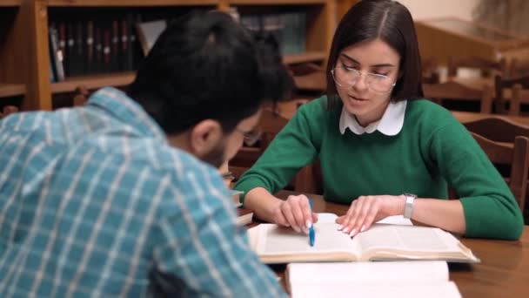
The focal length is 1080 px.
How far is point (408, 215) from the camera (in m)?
2.100
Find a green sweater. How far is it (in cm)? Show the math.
Position in the image: (391, 165)
Edges: (271, 144), (506, 186)
Size in the image = sqrt((506 - 271)^2 + (186 - 144)^2) = 239 px
Actual size ≈ 51.5 cm
Distance = focal length * actual size / size in the image = 1080 * 51.5 / 239 = 232.7 cm
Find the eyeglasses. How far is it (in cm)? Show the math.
Position in the image: (356, 75)
Edges: (331, 72), (394, 85)
Size in the image = sqrt((394 - 331)^2 + (85 - 72)^2) = 64 px
Actual size ≈ 13.5 cm
Distance = focal length * actual size / size in the image = 1080 * 13.5 / 64 = 227.8 cm
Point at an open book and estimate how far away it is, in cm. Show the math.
Position in the image: (356, 247)
Edges: (250, 241), (478, 259)
Size in the image = sqrt((478 - 250)^2 + (259 - 241)^2) = 229 px
Actual size ≈ 41.0 cm
Distance = focal length * actual size / size in the image = 1080 * 41.0 / 229 = 193.4 cm
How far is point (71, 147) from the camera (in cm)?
146.0
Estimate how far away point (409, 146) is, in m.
2.317
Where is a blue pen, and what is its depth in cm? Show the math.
Position in the image: (311, 228)
Edges: (310, 199), (312, 246)
Size in the image = sqrt((312 - 310)^2 + (246 - 199)^2) = 47 px
Actual size ≈ 8.5 cm
Distance = focal length * actual size / size in the image = 1080 * 8.5 / 47 = 195.3 cm
